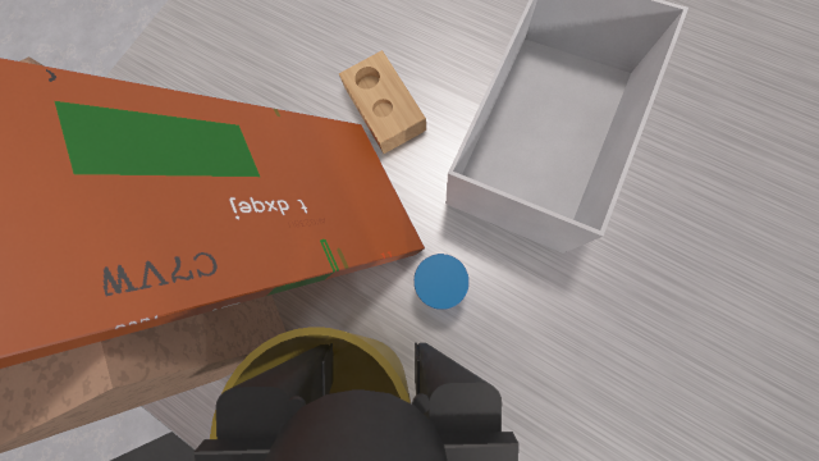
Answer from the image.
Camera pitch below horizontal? 77°
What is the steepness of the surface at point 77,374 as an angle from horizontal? 0°
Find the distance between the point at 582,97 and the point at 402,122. 13.0cm
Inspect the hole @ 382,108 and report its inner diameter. 1.4cm
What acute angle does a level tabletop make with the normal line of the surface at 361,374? 90°
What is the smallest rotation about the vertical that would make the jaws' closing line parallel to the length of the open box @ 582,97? 64°
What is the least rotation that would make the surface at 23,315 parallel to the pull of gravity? 38°
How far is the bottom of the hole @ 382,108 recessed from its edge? 0.5cm
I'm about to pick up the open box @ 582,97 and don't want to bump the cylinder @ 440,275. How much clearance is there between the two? 3.5cm
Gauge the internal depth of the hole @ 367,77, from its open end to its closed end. 1.0cm
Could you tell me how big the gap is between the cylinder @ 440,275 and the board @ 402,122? 8.6cm
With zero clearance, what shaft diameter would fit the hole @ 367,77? 1.8cm
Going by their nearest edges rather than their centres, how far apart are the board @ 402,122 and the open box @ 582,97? 3.5cm
